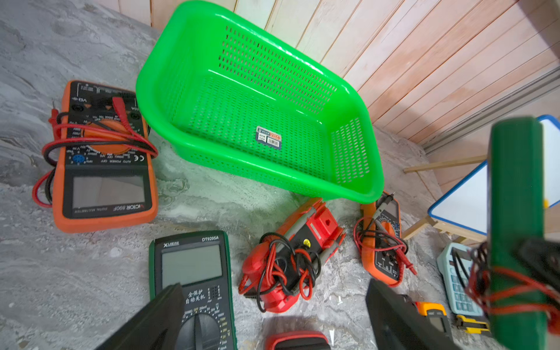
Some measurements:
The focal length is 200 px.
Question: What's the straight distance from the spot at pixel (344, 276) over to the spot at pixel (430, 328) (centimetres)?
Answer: Roughly 30.1 cm

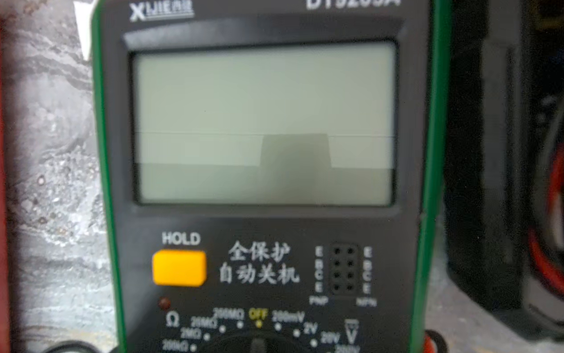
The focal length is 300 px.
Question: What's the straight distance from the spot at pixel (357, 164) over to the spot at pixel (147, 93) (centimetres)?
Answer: Roughly 5.0 cm

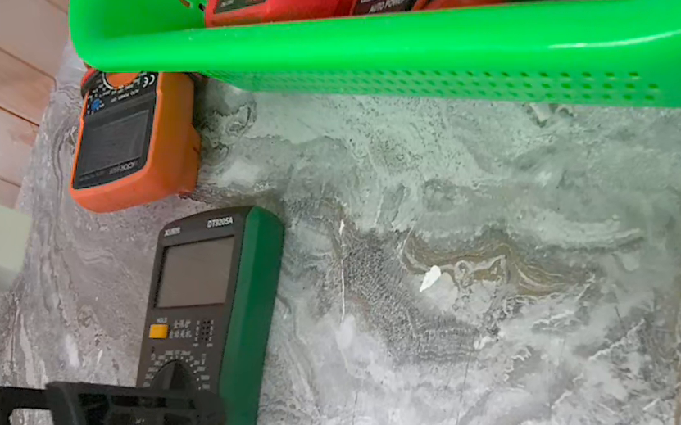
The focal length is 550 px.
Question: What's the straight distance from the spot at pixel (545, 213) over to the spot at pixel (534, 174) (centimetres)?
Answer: Roughly 1.8 cm

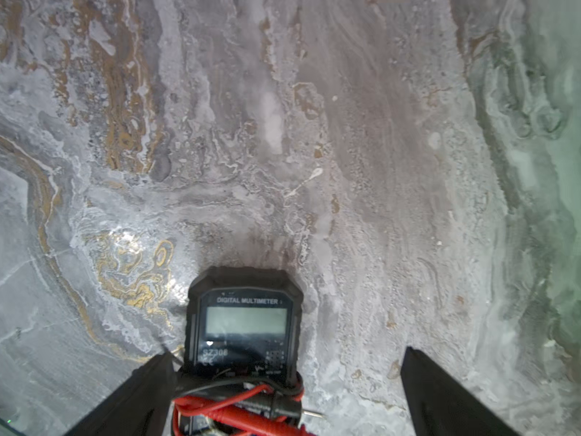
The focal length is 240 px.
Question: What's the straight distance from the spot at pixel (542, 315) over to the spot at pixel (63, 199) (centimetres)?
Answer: Roughly 36.5 cm

